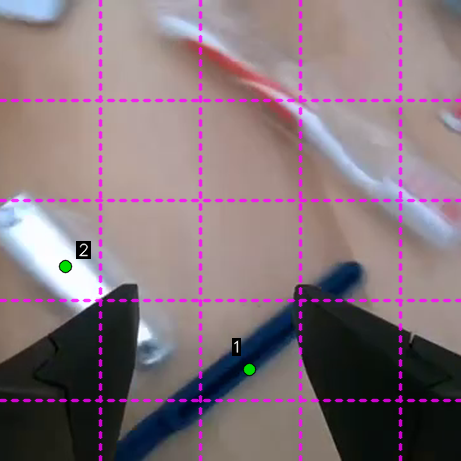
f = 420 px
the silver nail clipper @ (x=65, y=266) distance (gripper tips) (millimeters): 62
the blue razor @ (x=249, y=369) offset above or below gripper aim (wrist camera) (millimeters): down by 35
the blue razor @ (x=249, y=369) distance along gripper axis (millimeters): 19
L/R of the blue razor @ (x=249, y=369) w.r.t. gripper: right
